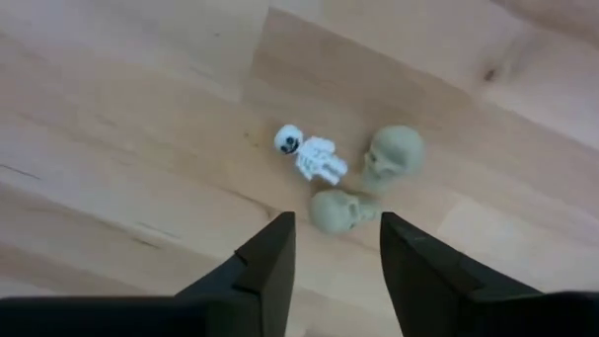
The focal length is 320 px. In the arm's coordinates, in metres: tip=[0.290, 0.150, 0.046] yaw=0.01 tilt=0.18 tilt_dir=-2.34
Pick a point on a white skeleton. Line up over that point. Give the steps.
White skeleton: pixel (311, 156)
Where the gripper would land: (350, 166)
Offset right in the image ~ -0.017 m
Offset up in the image ~ 0.009 m
Image right, in the arm's axes = (cos(yaw), sin(yaw)) = (cos(0.01), sin(0.01)) = (1.000, 0.010)
Image up, in the arm's axes = (-sin(yaw), cos(yaw)) = (-0.010, 1.000)
Move = offset right * image right + offset up * image up = -0.017 * (1.000, 0.010) + 0.009 * (-0.010, 1.000) = (-0.017, 0.009) m
New position = tip + move = (0.290, 0.150) + (-0.017, 0.009) = (0.273, 0.159) m
Distance to move = sqrt((-0.017)**2 + 0.009**2) = 0.019 m
Lined up to begin with (within 0.02 m)? 0.019 < 0.02, so yes
